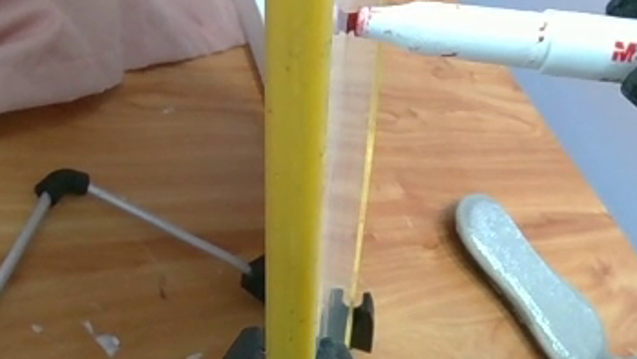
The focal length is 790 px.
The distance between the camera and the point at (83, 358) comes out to 0.296 m.
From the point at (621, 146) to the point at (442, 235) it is 0.414 m.
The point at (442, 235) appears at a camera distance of 0.543 m.
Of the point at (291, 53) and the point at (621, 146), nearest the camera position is the point at (291, 53).
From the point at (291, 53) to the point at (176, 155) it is 0.343 m.
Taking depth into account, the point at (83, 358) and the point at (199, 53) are 0.234 m apart.
